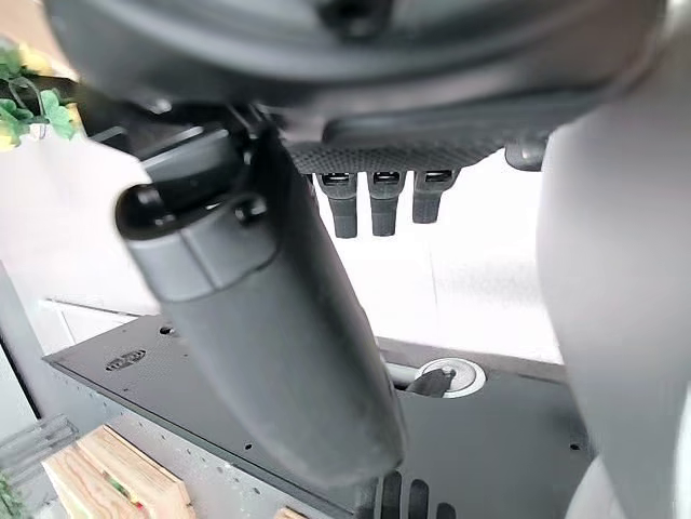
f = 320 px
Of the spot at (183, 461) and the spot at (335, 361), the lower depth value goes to the spot at (335, 361).
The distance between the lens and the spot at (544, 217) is 10 cm.
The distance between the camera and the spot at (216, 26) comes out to 4 cm.
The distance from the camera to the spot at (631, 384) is 9 cm.
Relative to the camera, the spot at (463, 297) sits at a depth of 64 cm.
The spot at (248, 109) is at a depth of 5 cm.
